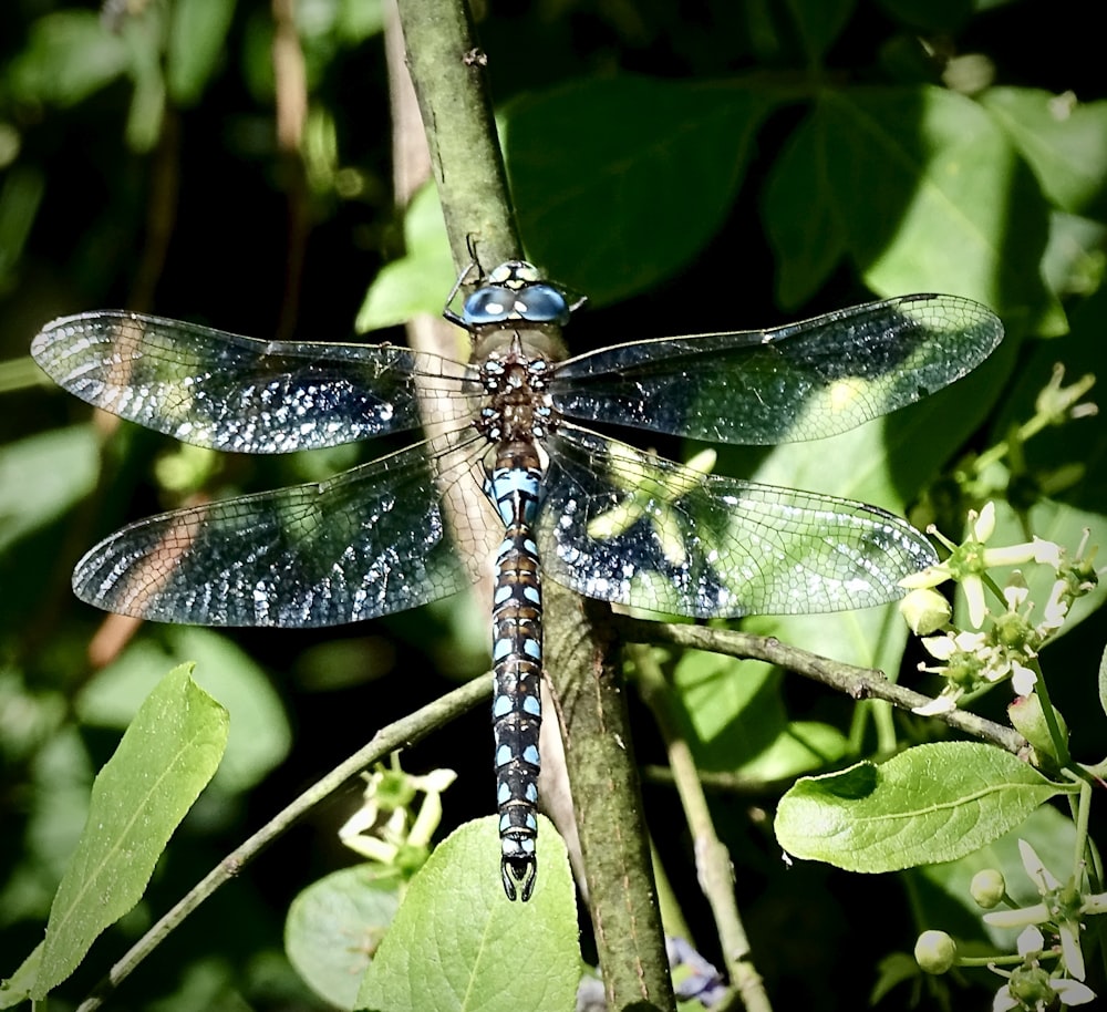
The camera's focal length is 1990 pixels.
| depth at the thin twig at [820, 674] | 169 mm |
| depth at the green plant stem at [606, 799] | 179 mm |
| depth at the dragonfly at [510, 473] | 209 mm |
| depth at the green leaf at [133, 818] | 164 mm |
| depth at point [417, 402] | 213 mm |
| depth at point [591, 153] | 211 mm |
